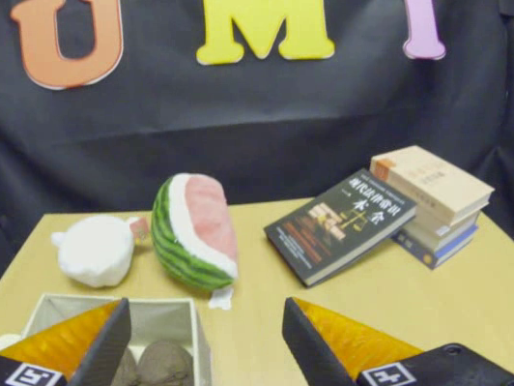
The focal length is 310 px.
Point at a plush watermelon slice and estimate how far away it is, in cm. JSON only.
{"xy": [191, 223], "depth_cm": 49.1}
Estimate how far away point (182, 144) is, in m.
0.791
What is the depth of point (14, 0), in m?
0.608
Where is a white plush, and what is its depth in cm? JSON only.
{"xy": [97, 241], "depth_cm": 48.7}
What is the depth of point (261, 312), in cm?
45.1
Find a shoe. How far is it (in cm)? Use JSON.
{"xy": [165, 364], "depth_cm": 31.7}
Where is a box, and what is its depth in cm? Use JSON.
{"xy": [161, 318], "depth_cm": 33.3}
